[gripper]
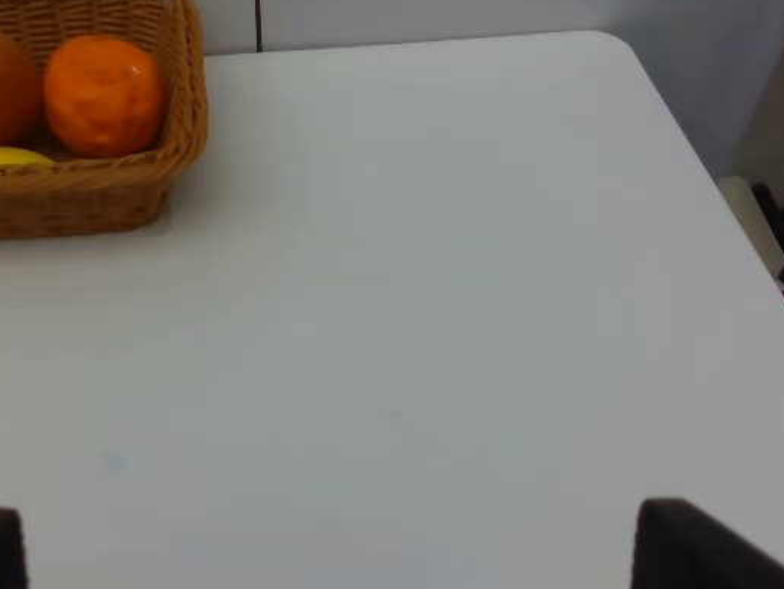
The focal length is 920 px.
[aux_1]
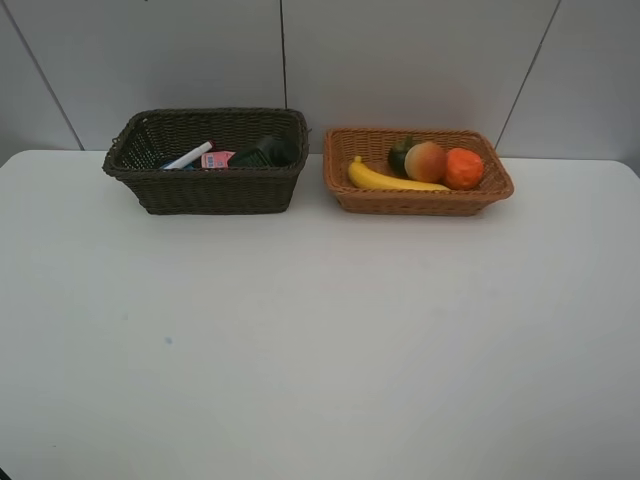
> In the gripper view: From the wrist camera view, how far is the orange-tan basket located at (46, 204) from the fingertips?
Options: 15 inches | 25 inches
15 inches
